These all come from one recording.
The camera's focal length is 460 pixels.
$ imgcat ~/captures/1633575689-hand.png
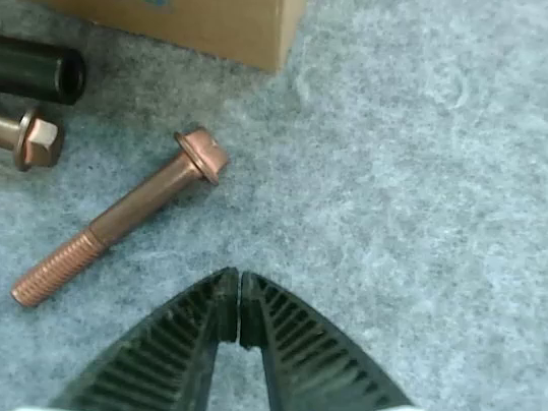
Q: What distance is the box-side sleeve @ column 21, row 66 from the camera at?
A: about 0.141 m
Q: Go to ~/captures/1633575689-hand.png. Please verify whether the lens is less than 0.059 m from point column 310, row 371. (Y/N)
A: N
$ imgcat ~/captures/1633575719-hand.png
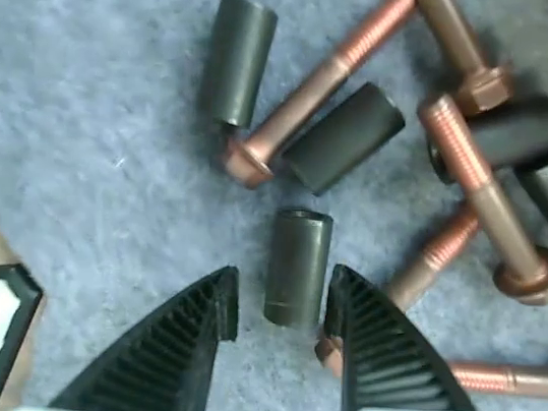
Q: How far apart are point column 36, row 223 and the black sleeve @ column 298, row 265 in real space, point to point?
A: about 0.088 m
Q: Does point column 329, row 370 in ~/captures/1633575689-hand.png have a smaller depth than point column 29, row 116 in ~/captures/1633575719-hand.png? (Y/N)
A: Y
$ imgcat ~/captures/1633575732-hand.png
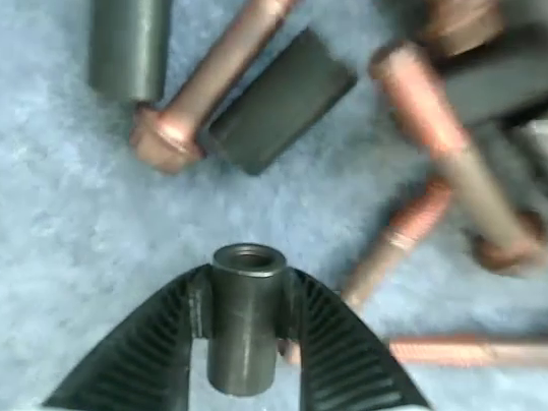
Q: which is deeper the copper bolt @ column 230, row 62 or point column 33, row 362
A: point column 33, row 362
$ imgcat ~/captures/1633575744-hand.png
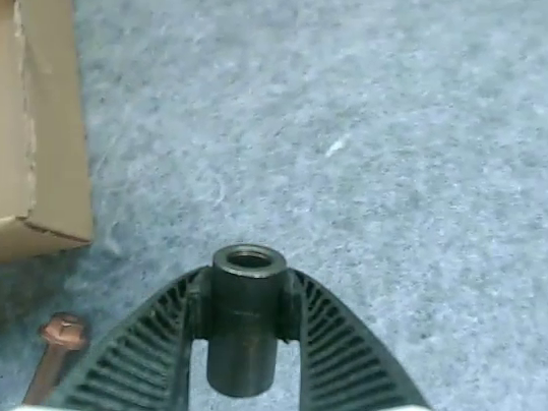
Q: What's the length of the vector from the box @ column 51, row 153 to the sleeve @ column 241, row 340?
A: about 0.117 m
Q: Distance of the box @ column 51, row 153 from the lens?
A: about 0.182 m
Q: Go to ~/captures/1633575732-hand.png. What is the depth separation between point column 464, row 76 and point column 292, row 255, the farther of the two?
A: about 0.033 m
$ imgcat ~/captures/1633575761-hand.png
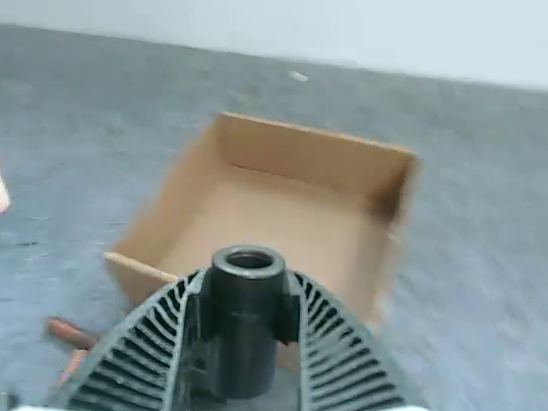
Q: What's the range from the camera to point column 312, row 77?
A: about 0.461 m
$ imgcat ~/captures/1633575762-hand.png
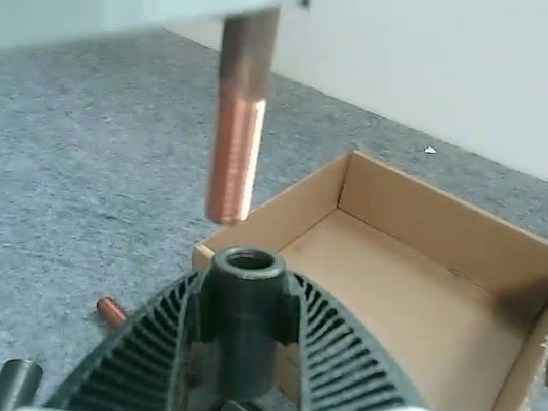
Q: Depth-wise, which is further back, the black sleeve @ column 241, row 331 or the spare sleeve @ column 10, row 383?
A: the spare sleeve
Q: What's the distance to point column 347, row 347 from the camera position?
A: about 0.095 m
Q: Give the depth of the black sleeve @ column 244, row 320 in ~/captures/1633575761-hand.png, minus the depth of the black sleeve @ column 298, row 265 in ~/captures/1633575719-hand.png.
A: -0.024 m
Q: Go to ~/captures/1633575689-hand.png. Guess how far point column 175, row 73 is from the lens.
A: about 0.157 m
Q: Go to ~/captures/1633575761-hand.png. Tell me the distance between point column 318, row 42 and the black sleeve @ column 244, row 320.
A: about 0.420 m
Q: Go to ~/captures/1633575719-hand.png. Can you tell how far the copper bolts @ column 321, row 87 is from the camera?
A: about 0.135 m
